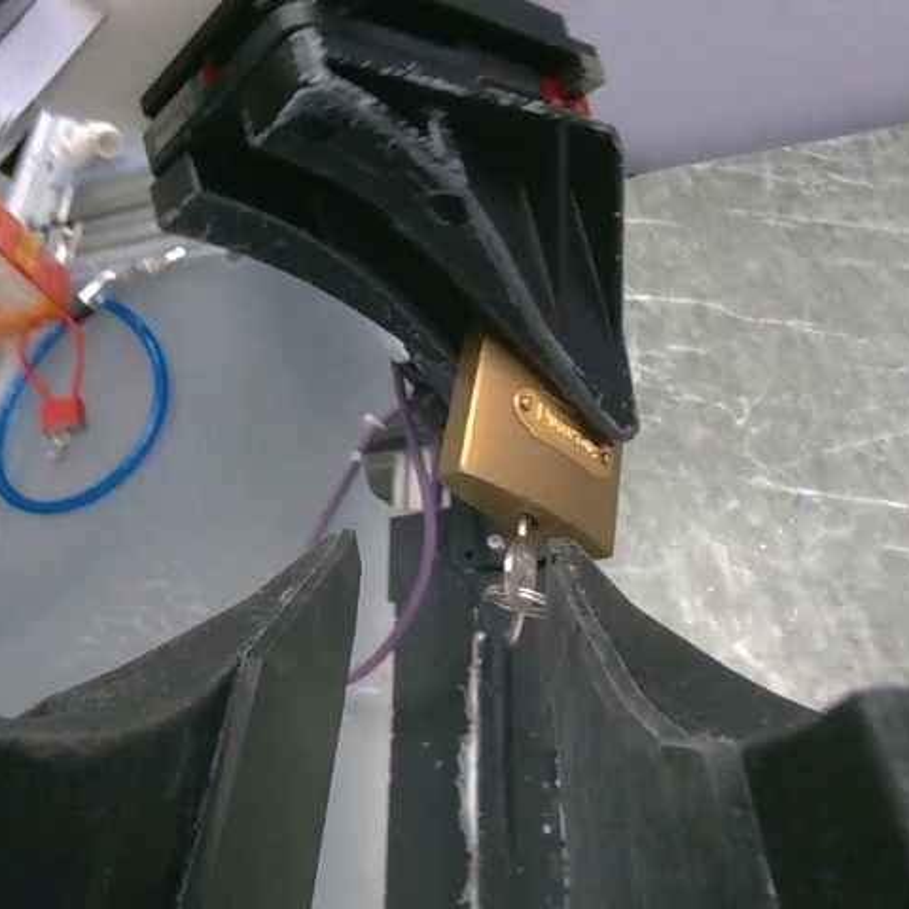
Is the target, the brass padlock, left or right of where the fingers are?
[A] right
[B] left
[A]
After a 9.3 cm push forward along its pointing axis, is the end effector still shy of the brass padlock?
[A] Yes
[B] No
[B]
